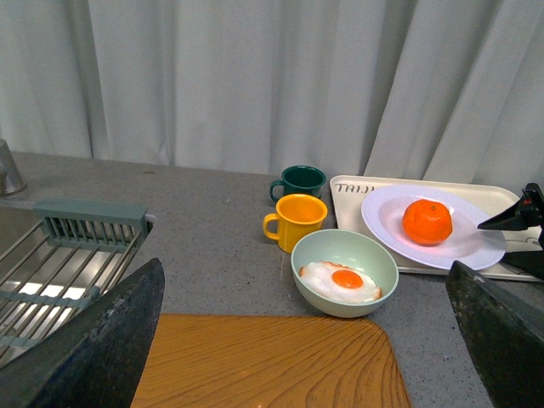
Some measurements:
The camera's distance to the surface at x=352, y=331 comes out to 39 centimetres.
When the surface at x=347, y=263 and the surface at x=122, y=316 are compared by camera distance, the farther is the surface at x=347, y=263.
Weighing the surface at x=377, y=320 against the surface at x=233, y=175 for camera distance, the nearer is the surface at x=377, y=320.
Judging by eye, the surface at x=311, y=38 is 57 centimetres from the camera.
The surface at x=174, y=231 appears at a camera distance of 54 centimetres.
